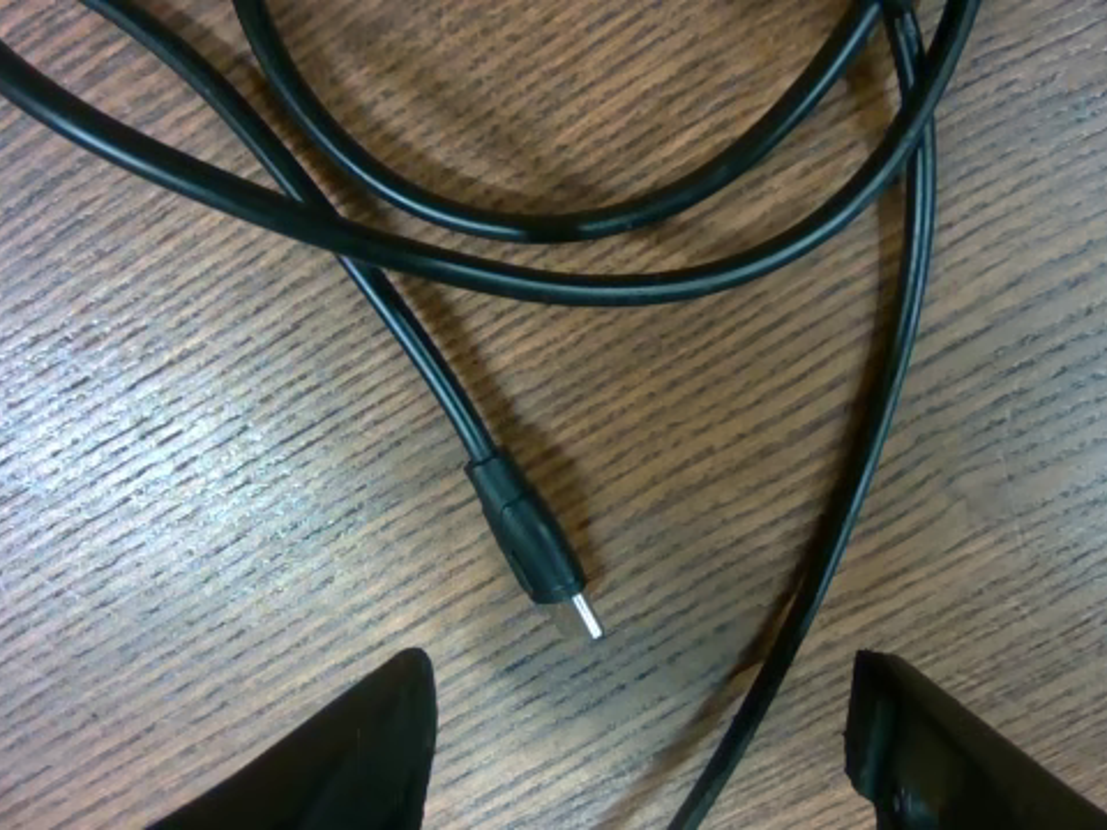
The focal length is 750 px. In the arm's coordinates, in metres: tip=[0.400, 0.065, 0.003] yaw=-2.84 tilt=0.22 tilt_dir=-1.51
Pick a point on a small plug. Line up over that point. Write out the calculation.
Small plug: at (529, 549)
Spot straight below the gripper: (648, 633)
Offset right in the picture ≈ -0.016 m
Offset up in the picture ≈ 0.015 m
Picture right, in the arm's axes = (cos(yaw), sin(yaw)) = (cos(-2.84), sin(-2.84)) = (-0.955, -0.297)
Picture up, in the arm's axes = (-sin(yaw), cos(yaw)) = (0.297, -0.955)
Move = offset right × picture right + offset up × picture up = -0.016 × (-0.955, -0.297) + 0.015 × (0.297, -0.955) = (0.020, -0.010) m
New position = tip + move = (0.400, 0.065) + (0.020, -0.010) = (0.420, 0.055) m
Distance to move = √(0.020² + (-0.010)²) = 0.022 m
Lined up before moving (within 0.02 m)? 0.022 ≥ 0.02, so no
